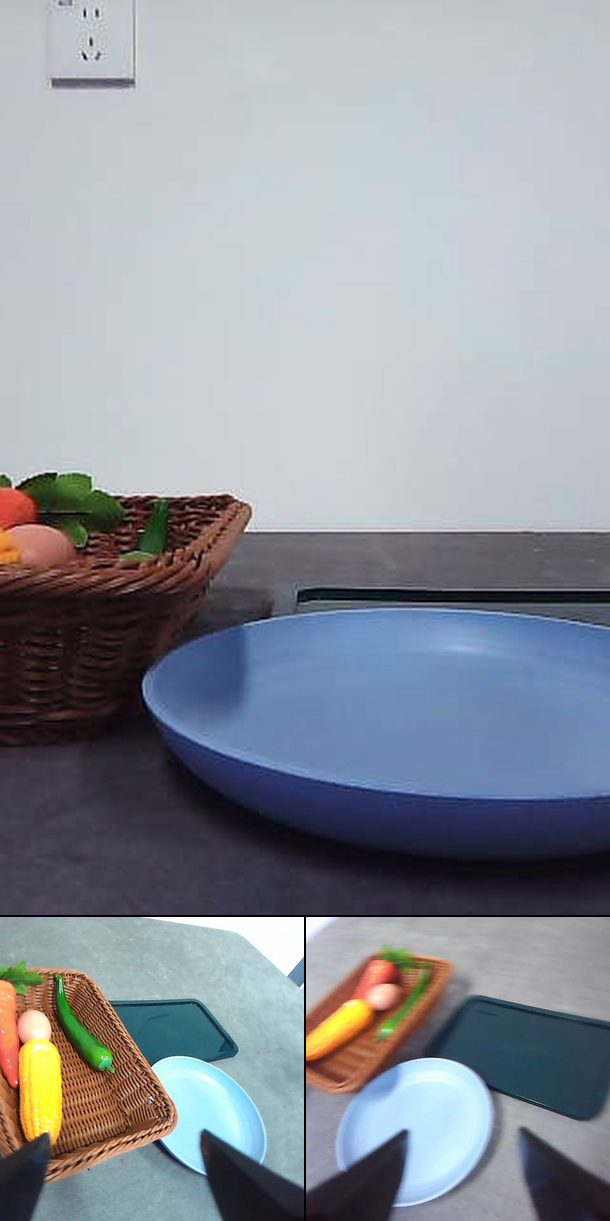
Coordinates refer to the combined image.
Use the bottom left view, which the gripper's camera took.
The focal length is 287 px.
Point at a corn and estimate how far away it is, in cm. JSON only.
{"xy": [40, 1088], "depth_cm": 30.5}
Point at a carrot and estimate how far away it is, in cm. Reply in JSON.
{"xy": [3, 1028], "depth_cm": 34.8}
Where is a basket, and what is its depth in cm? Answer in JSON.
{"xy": [128, 1107], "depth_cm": 37.9}
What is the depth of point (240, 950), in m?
1.005
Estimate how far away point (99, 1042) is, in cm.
40.3
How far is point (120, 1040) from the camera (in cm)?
40.1
